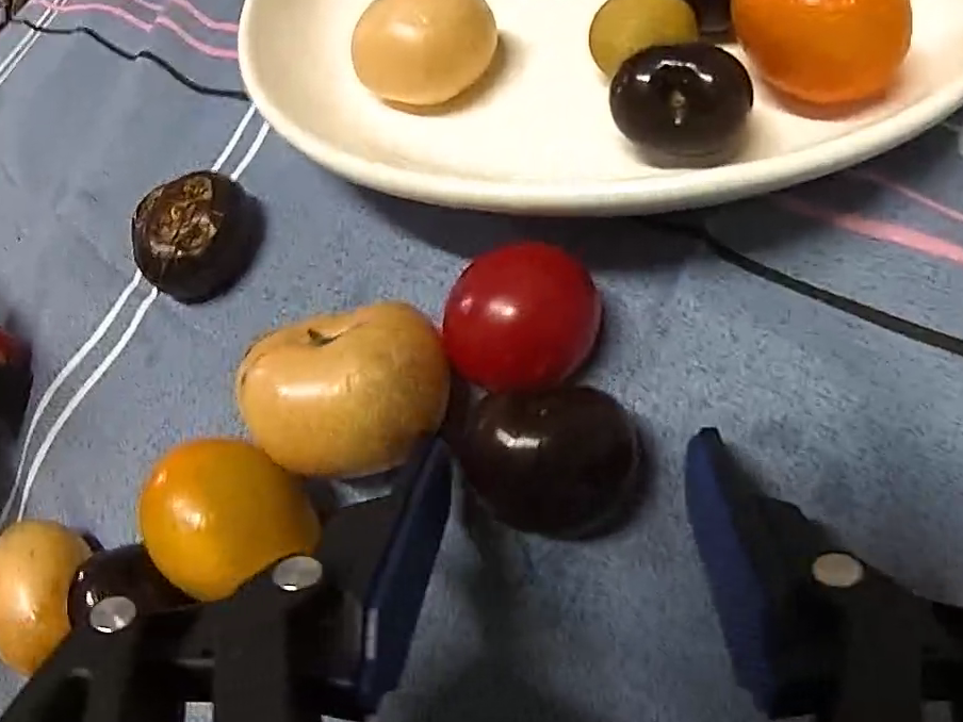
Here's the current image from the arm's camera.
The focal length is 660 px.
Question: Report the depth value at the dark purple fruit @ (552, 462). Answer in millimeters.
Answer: 110

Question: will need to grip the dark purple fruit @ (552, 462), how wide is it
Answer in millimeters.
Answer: 33

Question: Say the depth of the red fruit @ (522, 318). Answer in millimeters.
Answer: 124

